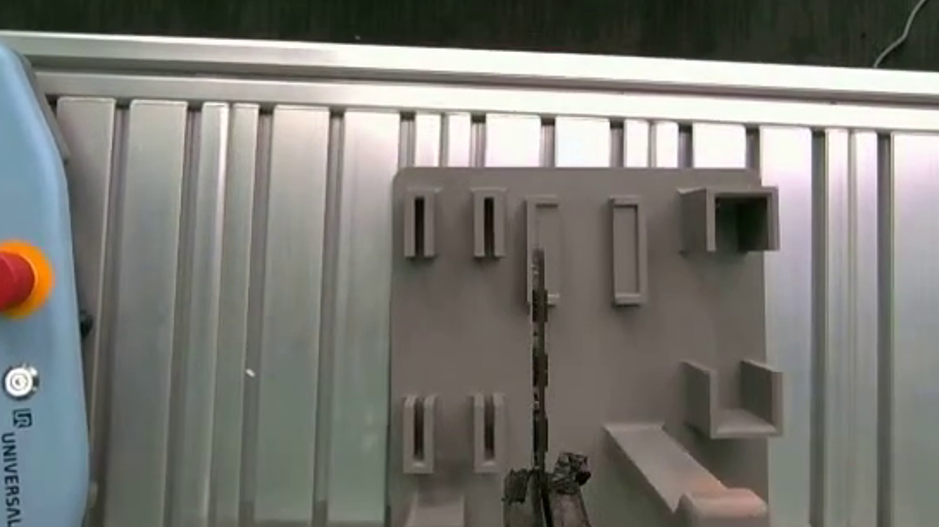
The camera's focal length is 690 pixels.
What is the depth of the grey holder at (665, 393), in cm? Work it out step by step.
True size ≈ 19.8 cm
Opposite edges: (391, 361), (767, 366)
Size in pixels = √((767 - 391)² + (366 - 361)²) = 376 px
Distance = focal length × true size / size in pixels = 690 × 19.8 / 376 = 36.3 cm
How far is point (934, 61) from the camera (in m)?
1.227
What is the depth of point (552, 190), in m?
0.377
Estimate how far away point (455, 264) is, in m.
0.372
